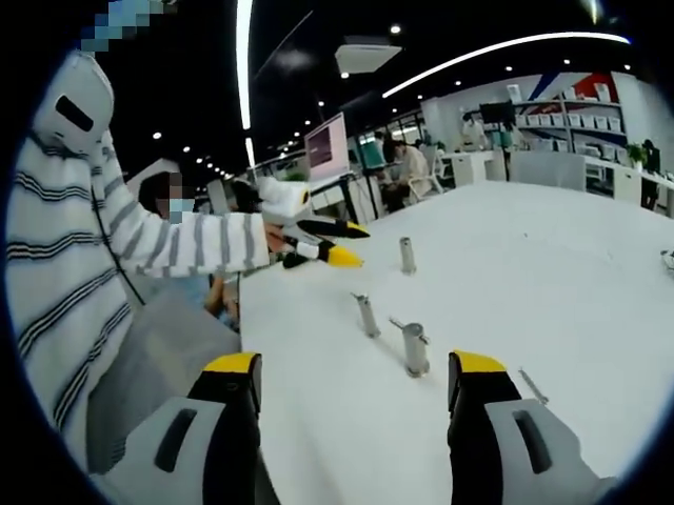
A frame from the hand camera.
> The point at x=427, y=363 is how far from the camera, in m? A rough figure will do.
0.20m
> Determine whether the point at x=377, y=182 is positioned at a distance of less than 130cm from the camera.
Nope
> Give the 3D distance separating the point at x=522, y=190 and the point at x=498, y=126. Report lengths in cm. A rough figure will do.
342cm
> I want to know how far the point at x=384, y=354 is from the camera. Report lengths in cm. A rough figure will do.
25cm
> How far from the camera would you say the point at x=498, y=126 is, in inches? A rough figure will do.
106in
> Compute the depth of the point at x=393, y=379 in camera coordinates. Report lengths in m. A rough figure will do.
0.21m
